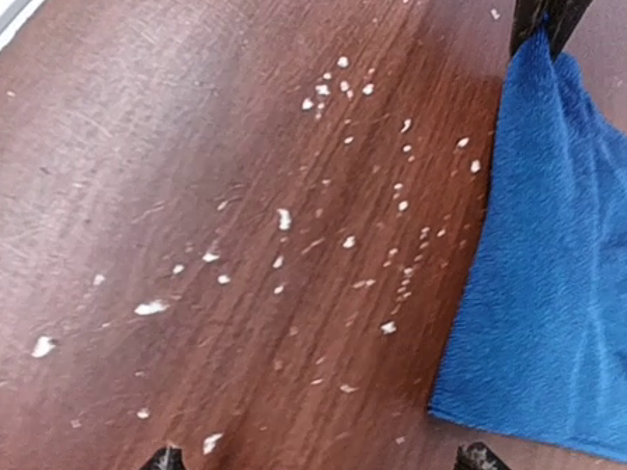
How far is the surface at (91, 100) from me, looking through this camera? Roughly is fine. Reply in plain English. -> Maybe 5 inches.
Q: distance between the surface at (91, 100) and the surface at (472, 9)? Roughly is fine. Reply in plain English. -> Estimated: 6 inches.
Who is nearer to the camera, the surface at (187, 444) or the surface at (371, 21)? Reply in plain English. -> Going with the surface at (187, 444).
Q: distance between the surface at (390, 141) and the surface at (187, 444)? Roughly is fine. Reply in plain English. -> Just about 5 inches.
